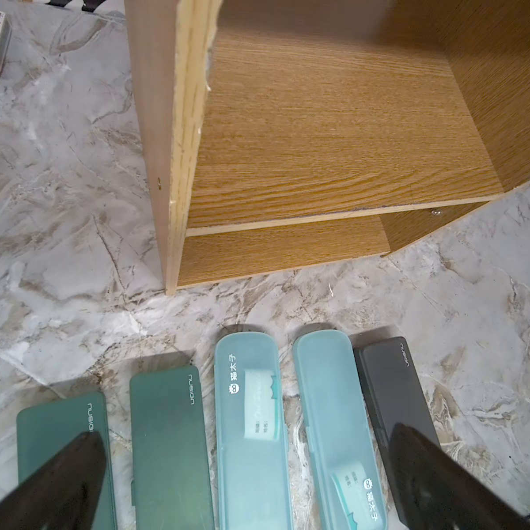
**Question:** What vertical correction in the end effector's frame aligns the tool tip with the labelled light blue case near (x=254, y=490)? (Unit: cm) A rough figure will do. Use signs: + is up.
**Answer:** -23

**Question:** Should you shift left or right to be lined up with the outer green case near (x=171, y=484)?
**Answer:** left

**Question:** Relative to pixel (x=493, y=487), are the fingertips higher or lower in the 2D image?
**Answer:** higher

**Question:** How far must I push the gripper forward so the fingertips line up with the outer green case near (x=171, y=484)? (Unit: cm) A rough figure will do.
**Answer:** 10

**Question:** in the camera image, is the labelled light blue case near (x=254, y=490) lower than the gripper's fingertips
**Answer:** yes

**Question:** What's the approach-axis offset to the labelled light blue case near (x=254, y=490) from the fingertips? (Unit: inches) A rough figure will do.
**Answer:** 4

